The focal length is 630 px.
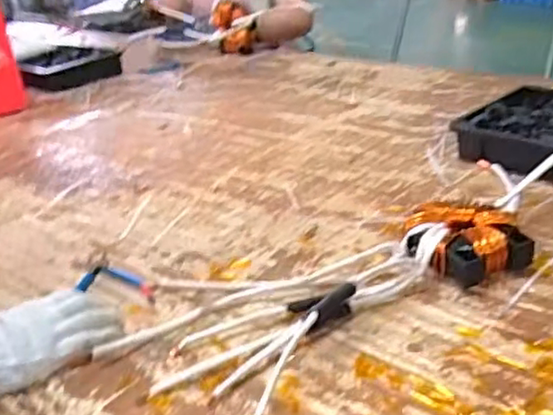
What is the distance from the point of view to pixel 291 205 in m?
0.94

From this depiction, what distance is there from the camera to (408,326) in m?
0.66

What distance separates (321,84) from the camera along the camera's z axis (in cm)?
145.0

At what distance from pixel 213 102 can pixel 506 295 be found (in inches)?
35.78

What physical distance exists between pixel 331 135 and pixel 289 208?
0.29 m

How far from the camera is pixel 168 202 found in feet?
3.28

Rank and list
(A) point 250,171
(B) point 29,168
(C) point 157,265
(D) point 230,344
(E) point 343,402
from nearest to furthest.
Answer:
(E) point 343,402
(D) point 230,344
(C) point 157,265
(A) point 250,171
(B) point 29,168

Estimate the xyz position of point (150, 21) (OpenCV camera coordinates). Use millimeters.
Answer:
(-389, -578, 2080)

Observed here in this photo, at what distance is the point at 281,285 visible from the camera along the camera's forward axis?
75.5cm

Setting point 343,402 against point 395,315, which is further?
point 395,315

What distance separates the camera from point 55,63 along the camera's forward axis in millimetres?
1725

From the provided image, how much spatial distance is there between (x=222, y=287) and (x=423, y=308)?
0.24 m

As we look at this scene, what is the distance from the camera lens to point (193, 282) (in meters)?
0.78

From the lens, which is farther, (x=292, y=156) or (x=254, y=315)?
(x=292, y=156)

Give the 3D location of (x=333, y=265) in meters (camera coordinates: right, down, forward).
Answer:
(0.071, 0.072, 0.774)

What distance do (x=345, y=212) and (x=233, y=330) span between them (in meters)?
0.29

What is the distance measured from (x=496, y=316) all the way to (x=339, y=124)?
0.64 metres

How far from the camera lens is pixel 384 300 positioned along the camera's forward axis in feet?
2.31

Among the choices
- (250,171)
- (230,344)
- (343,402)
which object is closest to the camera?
(343,402)

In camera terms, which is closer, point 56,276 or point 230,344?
point 230,344

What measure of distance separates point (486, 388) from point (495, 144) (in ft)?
1.60

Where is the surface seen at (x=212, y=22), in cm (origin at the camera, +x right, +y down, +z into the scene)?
(-17.1, -50.5, 180.9)

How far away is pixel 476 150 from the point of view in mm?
978
